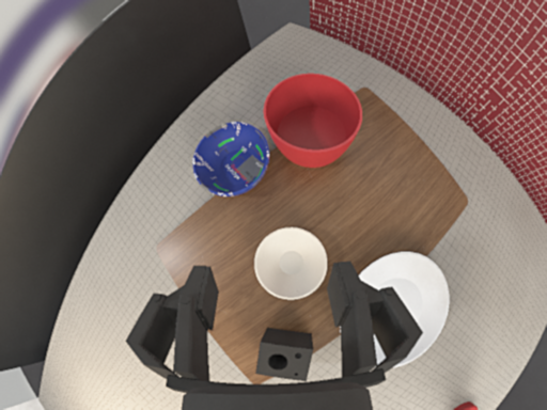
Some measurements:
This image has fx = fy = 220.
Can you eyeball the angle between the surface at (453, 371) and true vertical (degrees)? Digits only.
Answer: 90
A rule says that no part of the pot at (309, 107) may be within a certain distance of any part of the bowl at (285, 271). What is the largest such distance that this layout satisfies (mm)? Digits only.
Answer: 87
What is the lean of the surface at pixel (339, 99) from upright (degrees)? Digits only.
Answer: 6
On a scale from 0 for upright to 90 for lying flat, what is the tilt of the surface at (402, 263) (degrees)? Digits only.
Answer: 56
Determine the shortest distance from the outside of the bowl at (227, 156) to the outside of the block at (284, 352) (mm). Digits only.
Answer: 186
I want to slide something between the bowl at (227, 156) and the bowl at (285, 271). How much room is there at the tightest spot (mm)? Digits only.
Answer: 63
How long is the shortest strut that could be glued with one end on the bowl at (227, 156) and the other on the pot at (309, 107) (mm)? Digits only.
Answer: 8
